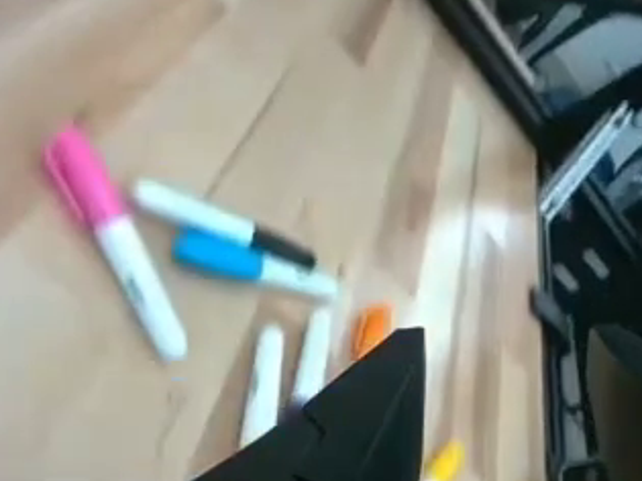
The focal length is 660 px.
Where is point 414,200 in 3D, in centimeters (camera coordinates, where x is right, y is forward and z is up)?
(6.3, 43.6, 2.6)

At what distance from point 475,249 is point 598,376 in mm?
383

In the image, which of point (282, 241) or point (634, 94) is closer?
point (282, 241)

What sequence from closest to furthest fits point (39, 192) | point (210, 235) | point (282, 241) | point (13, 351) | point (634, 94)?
point (13, 351)
point (39, 192)
point (210, 235)
point (282, 241)
point (634, 94)

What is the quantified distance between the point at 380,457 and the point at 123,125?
9.24 inches

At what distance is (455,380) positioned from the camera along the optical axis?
375 mm

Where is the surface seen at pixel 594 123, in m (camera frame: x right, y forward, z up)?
(0.286, 0.655, 0.124)

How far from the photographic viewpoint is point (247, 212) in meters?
0.31

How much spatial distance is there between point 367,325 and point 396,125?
18.7 centimetres

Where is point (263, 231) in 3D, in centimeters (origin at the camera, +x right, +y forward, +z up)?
(-2.3, 29.6, 0.4)

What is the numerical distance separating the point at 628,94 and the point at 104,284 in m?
0.57

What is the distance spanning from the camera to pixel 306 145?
36.8 cm

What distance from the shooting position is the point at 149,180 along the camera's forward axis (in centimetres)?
27.6

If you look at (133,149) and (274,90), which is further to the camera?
(274,90)

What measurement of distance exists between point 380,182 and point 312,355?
0.16 metres

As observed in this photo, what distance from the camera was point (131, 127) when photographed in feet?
0.92

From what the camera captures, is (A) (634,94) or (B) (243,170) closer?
(B) (243,170)

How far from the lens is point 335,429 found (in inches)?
2.79

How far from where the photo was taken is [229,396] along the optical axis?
25.5 centimetres

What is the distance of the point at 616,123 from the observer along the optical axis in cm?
63.6

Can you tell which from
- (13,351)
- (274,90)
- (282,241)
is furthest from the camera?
(274,90)

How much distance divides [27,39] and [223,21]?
12.0 cm

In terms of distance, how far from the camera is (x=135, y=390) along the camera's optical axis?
0.754ft
